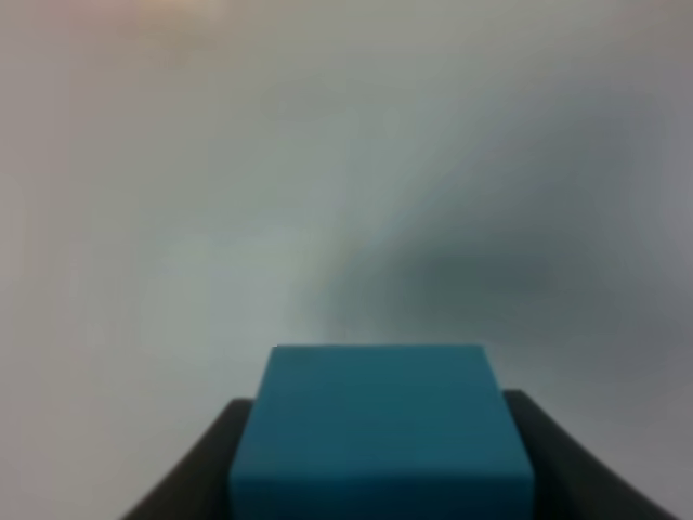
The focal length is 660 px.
The depth of pixel (593, 117) is 25.3 cm.
The distance of pixel (562, 60) from pixel (321, 284) is about 12.7 cm.
Measured in 3D, the distance from pixel (56, 34) to pixel (18, 237) is 8.6 cm.
The real-world distance between pixel (218, 330) and pixel (593, 117) is approximately 17.0 cm.
From the lens, pixel (75, 385) is about 27.8 cm away.
